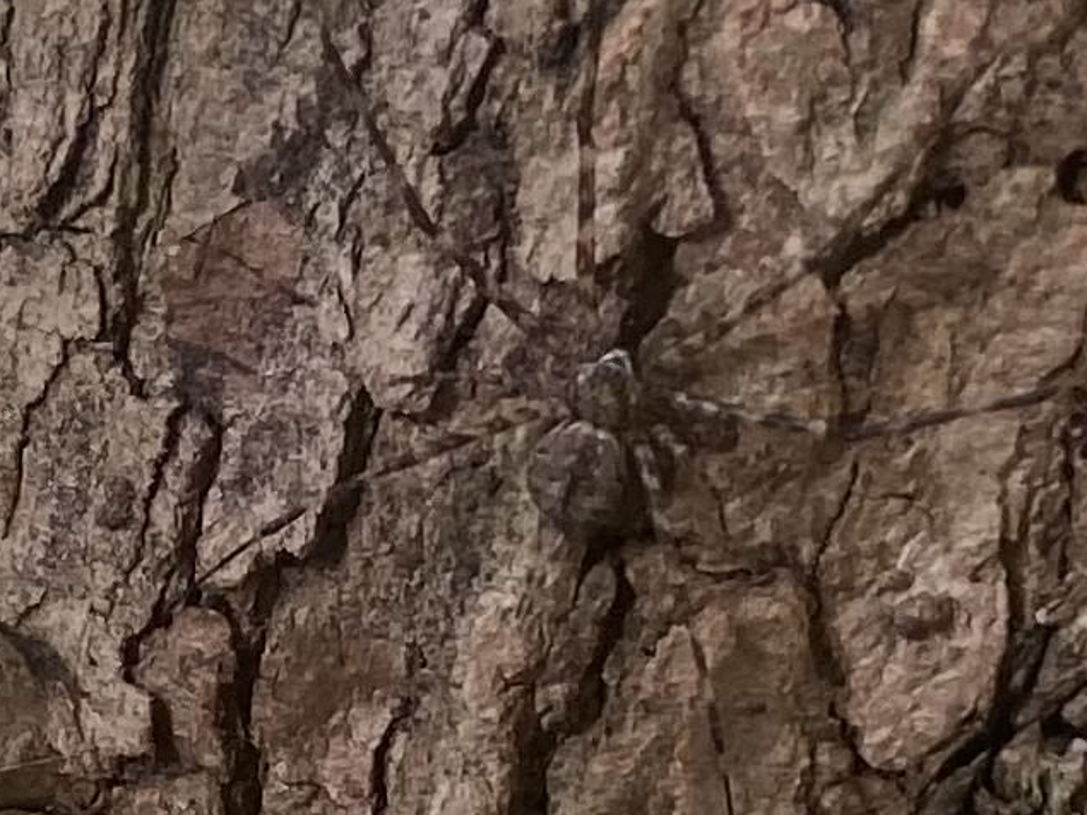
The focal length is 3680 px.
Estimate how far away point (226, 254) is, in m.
0.204
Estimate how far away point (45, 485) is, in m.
0.209
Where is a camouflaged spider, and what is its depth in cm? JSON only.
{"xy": [615, 387], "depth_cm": 19.9}
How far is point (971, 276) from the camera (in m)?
0.197
